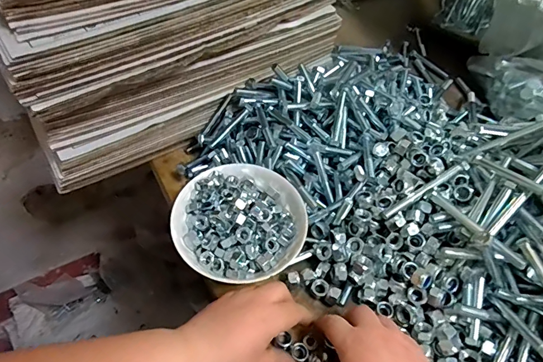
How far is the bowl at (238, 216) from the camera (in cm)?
41.3
